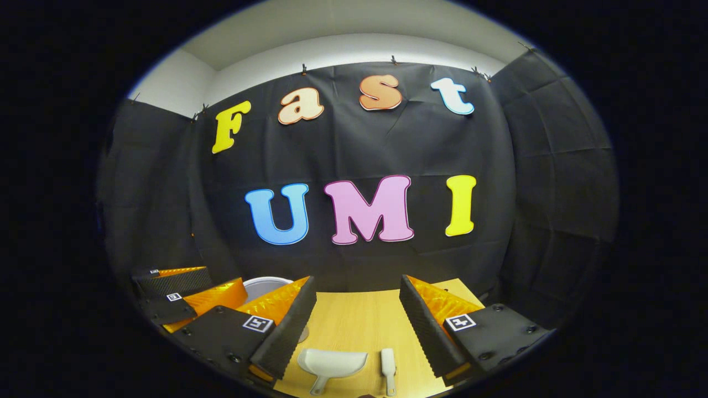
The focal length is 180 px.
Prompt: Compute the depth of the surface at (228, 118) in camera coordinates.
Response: 68.1 centimeters

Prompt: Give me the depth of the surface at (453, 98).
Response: 65.9 centimeters

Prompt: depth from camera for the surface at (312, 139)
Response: 70.9 centimeters

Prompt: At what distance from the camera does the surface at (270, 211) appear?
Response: 74.3 centimeters

